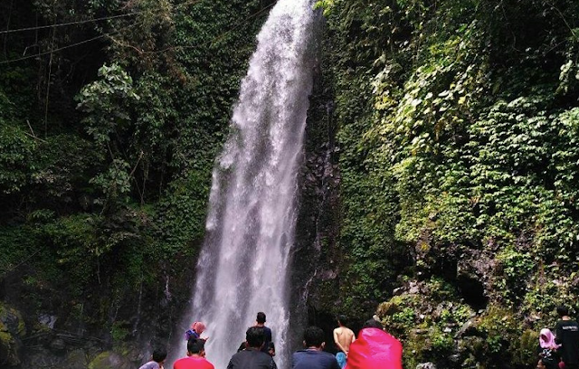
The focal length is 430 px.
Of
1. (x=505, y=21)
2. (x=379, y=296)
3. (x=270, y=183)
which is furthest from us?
(x=270, y=183)

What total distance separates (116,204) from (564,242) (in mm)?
10143

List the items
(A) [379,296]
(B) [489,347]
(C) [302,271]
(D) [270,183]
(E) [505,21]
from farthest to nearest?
(D) [270,183]
(C) [302,271]
(A) [379,296]
(E) [505,21]
(B) [489,347]

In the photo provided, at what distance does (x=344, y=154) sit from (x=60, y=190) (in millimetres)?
7660

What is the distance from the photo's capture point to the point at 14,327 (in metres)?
9.91

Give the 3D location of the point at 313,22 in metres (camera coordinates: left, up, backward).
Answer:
(-0.84, 5.68, -15.01)

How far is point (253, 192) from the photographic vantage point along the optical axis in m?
13.0

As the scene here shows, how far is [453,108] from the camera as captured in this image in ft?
26.2

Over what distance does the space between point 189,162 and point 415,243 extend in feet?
26.5

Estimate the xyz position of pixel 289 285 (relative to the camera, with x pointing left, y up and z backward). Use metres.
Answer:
(-0.01, -2.55, -10.85)

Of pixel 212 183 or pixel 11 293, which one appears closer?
pixel 11 293

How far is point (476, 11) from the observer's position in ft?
26.3

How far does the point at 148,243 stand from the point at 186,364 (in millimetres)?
9208

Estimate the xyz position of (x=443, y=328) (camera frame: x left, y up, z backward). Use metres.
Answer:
(-2.42, -2.26, -6.73)

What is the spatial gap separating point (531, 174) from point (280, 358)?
6.61m

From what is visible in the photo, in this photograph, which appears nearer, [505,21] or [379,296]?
[505,21]

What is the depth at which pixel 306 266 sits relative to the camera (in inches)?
429

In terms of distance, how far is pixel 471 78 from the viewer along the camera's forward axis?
7.98 metres

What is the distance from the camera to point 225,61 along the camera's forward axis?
49.5 feet

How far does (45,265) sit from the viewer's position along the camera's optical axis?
36.8ft

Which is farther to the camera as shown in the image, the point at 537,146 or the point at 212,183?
the point at 212,183

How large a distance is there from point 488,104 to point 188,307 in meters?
9.03

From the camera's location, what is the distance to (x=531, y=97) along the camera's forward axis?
23.1 ft
